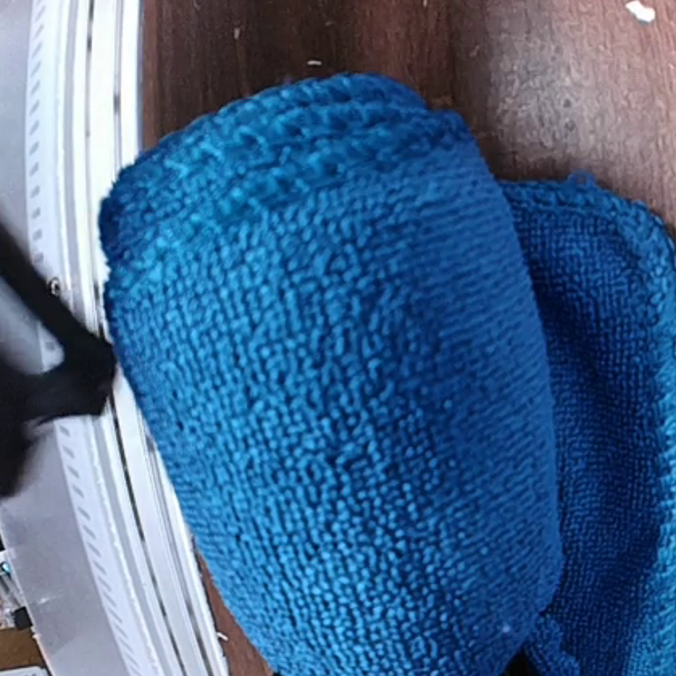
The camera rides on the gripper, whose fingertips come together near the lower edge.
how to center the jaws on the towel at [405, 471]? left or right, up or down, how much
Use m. 0.001 meters left and 0.054 meters up
